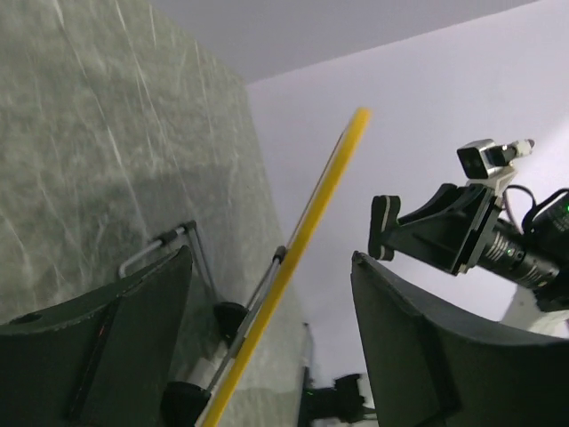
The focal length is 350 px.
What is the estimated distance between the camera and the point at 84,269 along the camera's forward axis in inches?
9.10

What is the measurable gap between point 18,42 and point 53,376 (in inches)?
9.52

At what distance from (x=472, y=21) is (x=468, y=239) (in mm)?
723

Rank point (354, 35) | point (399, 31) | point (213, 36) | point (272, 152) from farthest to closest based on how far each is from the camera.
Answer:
point (272, 152) → point (399, 31) → point (354, 35) → point (213, 36)

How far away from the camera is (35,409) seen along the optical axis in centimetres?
6.3

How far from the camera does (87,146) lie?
0.26 m

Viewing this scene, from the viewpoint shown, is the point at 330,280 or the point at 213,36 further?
the point at 330,280

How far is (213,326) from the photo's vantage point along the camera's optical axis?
16.06 inches

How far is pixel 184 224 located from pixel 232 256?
147 mm

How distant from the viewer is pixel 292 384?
713 millimetres

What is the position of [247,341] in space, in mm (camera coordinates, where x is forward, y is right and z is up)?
(169, -17, -61)

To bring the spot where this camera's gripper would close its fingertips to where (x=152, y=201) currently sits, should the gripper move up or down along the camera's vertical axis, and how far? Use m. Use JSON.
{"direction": "up", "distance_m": 0.031}

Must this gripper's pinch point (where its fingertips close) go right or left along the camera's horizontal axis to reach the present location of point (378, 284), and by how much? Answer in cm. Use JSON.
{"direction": "right", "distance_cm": 3.5}

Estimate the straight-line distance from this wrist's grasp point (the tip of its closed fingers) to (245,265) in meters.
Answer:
0.43

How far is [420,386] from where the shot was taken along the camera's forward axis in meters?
0.07

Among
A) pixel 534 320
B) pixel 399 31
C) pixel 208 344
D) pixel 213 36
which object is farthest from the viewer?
pixel 399 31

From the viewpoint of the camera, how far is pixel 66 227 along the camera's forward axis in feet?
0.73

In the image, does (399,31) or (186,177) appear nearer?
(186,177)

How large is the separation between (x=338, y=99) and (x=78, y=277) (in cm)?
81.8

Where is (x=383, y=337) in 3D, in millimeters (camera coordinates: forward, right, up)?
(101, 29, -35)

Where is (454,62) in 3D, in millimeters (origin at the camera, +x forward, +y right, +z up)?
(856, 426, 380)

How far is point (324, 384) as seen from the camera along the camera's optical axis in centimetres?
108.4

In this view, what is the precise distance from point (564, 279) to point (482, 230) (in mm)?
127

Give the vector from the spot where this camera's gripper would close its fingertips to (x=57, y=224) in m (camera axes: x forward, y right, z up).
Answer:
(0.068, -0.136, 0.012)

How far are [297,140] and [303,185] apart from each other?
4.81 inches

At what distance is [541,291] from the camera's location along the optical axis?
0.42m

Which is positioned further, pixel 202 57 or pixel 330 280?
pixel 330 280
